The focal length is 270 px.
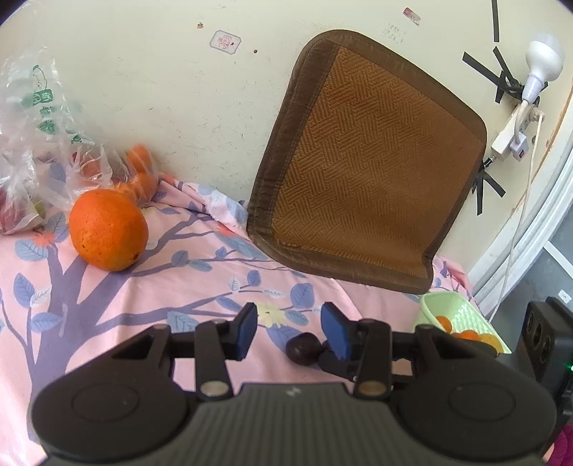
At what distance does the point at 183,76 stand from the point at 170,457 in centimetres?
34.7

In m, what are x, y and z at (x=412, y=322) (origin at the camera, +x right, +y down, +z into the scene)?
(0.169, 0.108, 0.342)

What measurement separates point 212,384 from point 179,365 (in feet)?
0.388

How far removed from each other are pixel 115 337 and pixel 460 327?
1.499 ft

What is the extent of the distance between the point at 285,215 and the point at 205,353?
1.056ft

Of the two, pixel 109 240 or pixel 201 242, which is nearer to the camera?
pixel 109 240

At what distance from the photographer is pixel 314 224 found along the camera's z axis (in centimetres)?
40.5

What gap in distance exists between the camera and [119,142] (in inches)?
10.96

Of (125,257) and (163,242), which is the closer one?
(125,257)

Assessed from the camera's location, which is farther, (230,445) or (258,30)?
(258,30)

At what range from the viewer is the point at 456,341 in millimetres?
78

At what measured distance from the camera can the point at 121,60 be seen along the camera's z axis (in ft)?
0.705

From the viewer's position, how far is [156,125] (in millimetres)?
283

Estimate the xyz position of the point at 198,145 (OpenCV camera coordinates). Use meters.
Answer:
(-0.123, -0.132, 0.315)

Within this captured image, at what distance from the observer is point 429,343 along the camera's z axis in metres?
0.080

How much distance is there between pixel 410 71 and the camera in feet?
0.950

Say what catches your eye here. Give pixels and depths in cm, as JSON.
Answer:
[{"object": "large orange", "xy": [108, 229], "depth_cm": 16.1}, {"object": "brown woven mat", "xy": [369, 161], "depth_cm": 36.5}]

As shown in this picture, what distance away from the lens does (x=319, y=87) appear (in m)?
0.289
